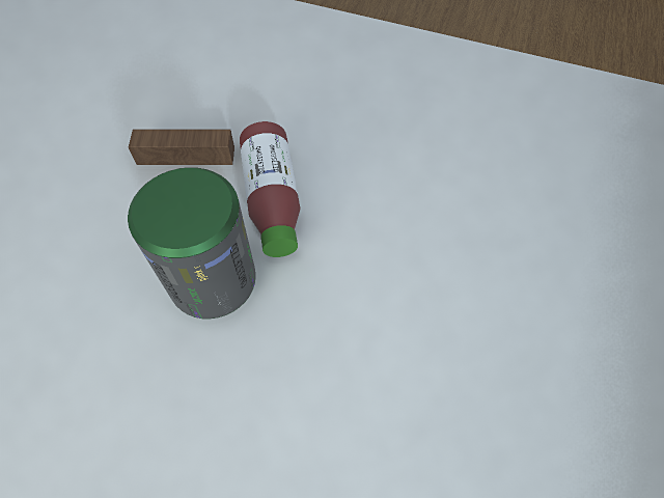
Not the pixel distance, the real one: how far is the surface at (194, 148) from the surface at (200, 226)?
approximately 17 cm
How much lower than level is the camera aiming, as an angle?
approximately 60°
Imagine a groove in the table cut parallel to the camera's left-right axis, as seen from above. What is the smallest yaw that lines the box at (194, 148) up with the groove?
approximately 1°
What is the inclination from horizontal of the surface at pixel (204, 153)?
approximately 89°
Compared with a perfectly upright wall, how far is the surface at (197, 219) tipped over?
approximately 90°
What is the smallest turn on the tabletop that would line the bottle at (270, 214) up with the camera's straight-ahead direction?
approximately 13°
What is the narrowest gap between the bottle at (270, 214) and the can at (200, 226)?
approximately 1 cm
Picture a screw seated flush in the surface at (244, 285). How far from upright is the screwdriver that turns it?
approximately 90°
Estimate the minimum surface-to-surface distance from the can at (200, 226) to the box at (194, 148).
approximately 9 cm
